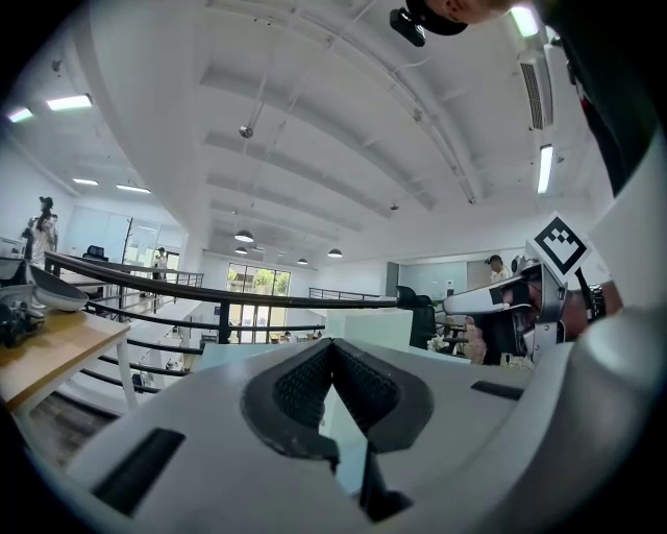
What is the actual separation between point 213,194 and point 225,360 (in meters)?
5.343

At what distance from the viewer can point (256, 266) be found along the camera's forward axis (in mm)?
6494

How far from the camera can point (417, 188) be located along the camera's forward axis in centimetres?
344.6

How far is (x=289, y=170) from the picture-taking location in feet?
10.547

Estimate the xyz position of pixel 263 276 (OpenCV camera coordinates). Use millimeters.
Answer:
(-2949, 641, 6589)

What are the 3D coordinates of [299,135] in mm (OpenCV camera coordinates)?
(-568, -2373, 2426)

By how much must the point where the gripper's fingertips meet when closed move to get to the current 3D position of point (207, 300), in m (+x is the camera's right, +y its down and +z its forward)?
(-0.763, 0.185, 0.703)

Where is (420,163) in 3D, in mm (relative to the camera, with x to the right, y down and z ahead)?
(1851, -2035, 2645)

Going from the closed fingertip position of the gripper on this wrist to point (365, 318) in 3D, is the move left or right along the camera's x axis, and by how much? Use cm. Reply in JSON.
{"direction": "right", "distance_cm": 5.9}

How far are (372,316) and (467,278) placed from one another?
6139 mm

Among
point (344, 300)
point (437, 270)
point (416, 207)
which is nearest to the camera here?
point (344, 300)

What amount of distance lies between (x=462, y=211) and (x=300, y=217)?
513.9 cm

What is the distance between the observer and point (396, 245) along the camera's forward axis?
4.930 metres

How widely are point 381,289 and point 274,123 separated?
17.712 ft

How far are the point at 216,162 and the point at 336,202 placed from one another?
3.518 metres

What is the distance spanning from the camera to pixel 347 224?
590.5cm

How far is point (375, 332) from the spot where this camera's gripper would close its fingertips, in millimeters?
233

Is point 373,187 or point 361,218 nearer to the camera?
point 373,187

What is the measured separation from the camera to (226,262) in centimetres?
602.9

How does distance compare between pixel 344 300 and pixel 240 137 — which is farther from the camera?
pixel 240 137

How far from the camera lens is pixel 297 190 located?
13.960 feet

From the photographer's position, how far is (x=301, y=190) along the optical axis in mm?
4241

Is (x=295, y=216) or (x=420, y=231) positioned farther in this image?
(x=295, y=216)

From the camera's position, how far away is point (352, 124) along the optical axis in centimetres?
208.0

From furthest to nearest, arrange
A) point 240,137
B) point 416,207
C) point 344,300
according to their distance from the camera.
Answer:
point 416,207 > point 240,137 > point 344,300

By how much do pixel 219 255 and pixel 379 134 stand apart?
6.795m

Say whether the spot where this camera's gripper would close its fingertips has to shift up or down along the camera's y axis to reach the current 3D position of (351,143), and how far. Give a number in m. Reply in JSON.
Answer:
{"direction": "up", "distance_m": 2.129}
